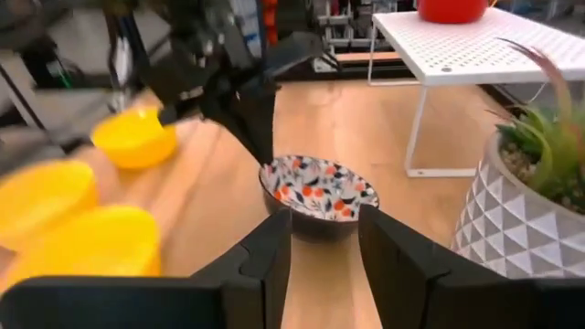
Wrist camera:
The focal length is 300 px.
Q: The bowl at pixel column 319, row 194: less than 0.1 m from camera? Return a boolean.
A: false
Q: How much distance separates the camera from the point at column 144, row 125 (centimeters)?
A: Roughly 48.3 cm from the viewpoint.
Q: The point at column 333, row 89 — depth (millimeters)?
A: 628 mm.
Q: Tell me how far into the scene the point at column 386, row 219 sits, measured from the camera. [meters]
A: The camera is 0.092 m from the point at column 386, row 219.
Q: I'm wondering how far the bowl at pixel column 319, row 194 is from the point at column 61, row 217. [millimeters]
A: Best guess: 271 mm.
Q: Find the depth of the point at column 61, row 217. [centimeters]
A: It's roughly 30.6 cm from the lens.
